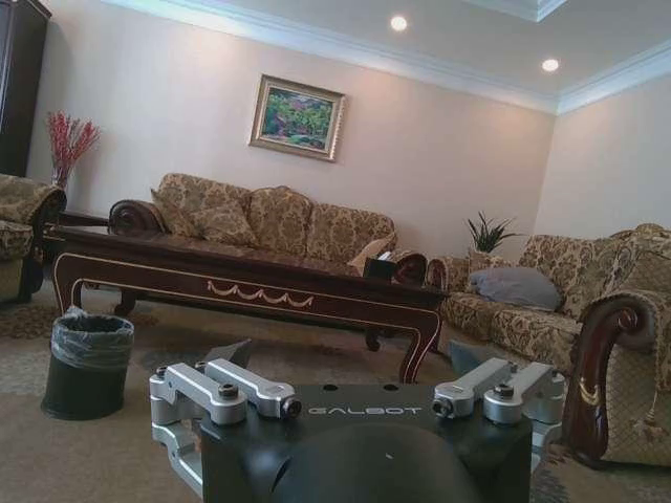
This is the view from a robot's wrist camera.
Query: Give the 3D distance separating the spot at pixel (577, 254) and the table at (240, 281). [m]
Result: 2.052 metres
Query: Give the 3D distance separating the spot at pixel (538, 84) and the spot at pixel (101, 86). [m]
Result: 4.085 metres
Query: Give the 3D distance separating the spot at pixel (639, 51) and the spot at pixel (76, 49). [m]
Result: 4.593 metres
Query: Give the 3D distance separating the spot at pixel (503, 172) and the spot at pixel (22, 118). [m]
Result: 4.326 metres
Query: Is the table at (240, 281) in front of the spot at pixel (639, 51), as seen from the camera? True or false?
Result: True
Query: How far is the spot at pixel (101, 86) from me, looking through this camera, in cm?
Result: 351.5 centimetres from the camera.
